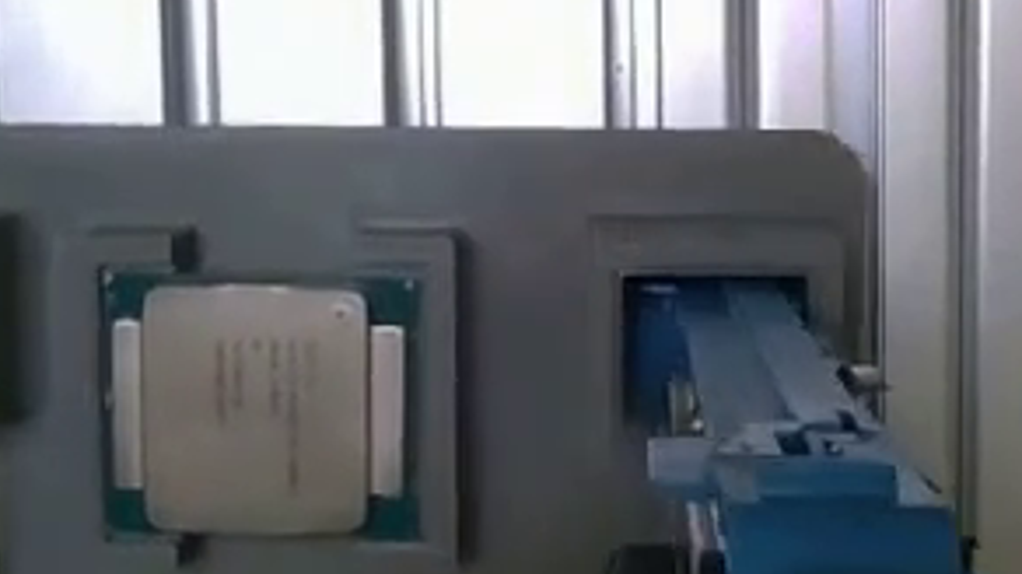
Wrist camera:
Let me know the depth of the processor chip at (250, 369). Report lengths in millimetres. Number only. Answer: 233
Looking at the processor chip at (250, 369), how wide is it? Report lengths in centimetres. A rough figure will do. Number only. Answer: 4
